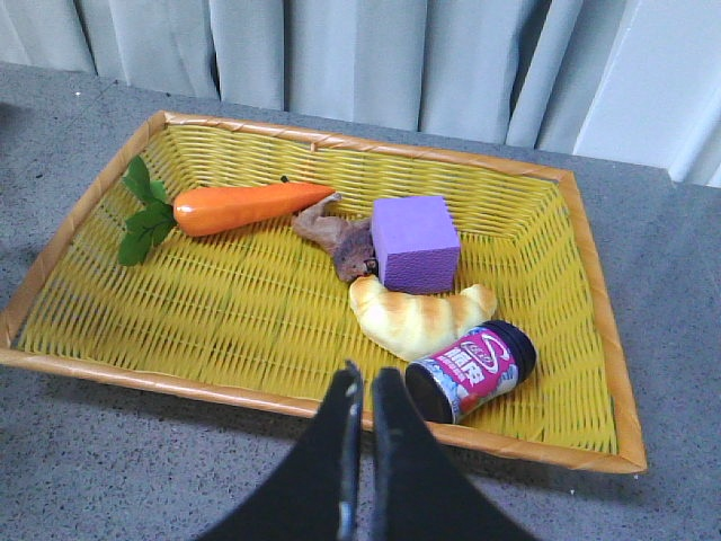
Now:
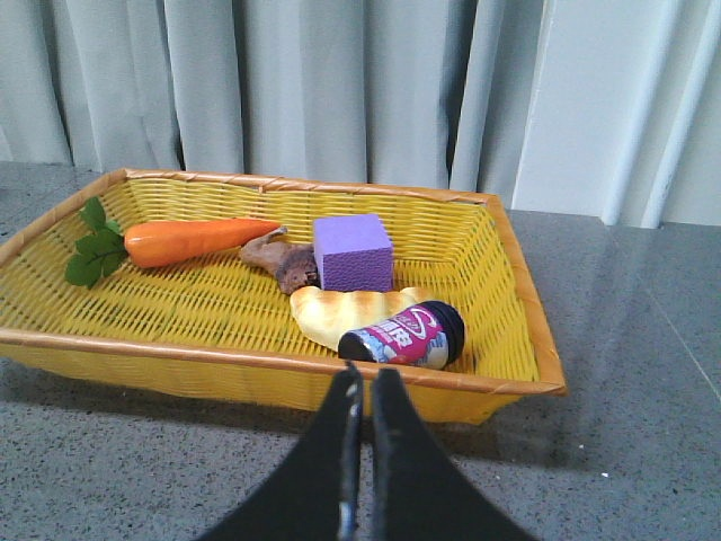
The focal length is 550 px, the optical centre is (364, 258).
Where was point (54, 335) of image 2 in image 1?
[131, 375]
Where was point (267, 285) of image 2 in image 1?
[321, 261]
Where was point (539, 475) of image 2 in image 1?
[594, 509]
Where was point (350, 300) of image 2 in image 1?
[416, 311]
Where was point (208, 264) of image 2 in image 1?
[259, 230]
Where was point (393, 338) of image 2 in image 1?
[466, 375]
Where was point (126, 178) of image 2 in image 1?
[166, 124]
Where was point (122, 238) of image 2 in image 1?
[170, 207]
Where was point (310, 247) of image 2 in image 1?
[367, 224]
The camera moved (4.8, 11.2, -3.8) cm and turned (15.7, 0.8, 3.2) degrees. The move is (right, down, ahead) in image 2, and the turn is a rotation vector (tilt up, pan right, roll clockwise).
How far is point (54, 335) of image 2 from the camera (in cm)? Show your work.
Same point in image 1: (131, 375)
Lens distortion: small
Without the rotation = (131, 375) rotated by (-15.7, -0.8, -3.2) degrees = (108, 564)
Parallax in y = 564 - 335 = 229 px
Pixels from centre = 564 - 258 = 306 px
Depth = (focal length * move down - pixels from centre * move ahead) / parallax = (550 * 11.2 - 306 * (-3.8)) / 229 = (6160 - (-1162.8)) / 229 = 7322.8 / 229 = 32.0 cm
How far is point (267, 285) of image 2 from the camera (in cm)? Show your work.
Same point in image 1: (321, 261)
Lens distortion: small
Without the rotation = (321, 261) rotated by (-15.7, -0.8, -3.2) degrees = (316, 419)
Parallax in y = 419 - 285 = 134 px
Pixels from centre = 419 - 258 = 161 px
Depth = (focal length * move down - pixels from centre * move ahead) / parallax = (550 * 11.2 - 161 * (-3.8)) / 134 = (6160 - (-611.8)) / 134 = 6771.8 / 134 = 50.5 cm
